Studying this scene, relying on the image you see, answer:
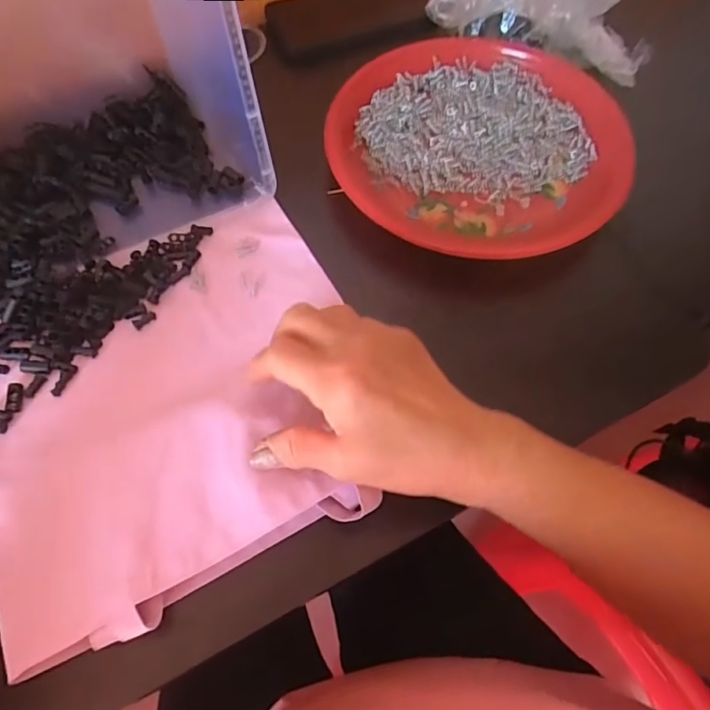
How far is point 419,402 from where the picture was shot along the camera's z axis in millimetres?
266

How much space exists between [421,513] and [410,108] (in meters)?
0.341

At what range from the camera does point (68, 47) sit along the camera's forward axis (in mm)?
422

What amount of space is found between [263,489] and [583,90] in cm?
41.5

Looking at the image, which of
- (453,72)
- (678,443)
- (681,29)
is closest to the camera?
(453,72)

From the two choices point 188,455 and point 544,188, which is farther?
point 544,188

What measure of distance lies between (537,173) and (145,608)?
412 mm

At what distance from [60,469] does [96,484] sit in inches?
1.09

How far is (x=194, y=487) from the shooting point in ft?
0.997

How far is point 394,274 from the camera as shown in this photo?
1.587 feet

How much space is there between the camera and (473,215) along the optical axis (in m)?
0.421

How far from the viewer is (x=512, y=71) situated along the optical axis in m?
0.482

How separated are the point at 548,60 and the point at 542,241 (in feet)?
0.646

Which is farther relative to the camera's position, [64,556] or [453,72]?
[453,72]

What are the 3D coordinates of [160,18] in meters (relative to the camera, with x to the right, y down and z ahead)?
(-0.155, -0.267, 0.425)

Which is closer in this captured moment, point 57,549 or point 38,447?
point 57,549

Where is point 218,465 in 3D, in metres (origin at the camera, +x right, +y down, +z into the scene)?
(-0.080, 0.065, 0.309)

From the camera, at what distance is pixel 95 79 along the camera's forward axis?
435 mm

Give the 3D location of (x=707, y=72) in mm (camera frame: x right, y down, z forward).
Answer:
(420, -336, 648)

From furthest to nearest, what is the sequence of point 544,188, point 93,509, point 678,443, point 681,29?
point 681,29
point 678,443
point 544,188
point 93,509

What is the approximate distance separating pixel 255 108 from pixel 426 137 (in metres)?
0.155

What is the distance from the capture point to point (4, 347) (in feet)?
1.179

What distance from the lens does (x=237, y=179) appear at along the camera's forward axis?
1.376 feet
